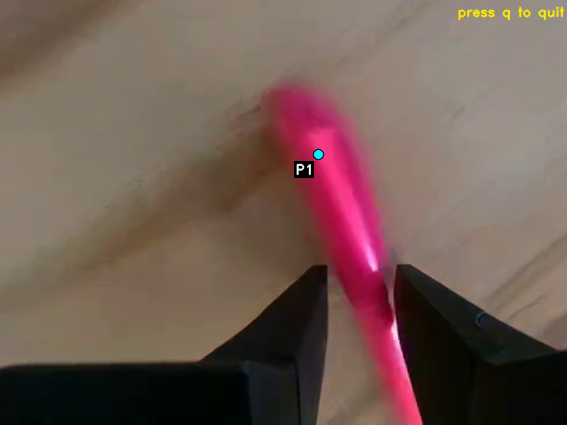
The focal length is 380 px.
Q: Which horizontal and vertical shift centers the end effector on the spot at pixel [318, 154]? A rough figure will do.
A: Depth aside, aligning with the spot at pixel [318, 154] needs a move of 1 cm to the left and 3 cm up.
